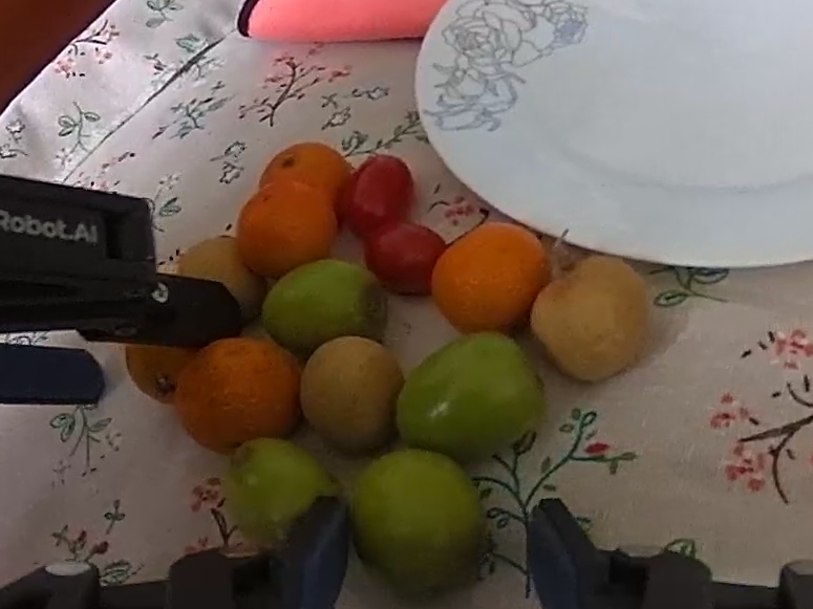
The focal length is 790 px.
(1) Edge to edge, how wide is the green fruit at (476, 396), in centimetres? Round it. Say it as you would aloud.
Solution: three centimetres
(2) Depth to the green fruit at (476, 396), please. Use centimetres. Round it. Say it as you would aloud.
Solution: seventeen centimetres
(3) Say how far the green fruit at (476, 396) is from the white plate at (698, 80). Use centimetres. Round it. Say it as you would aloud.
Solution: fourteen centimetres
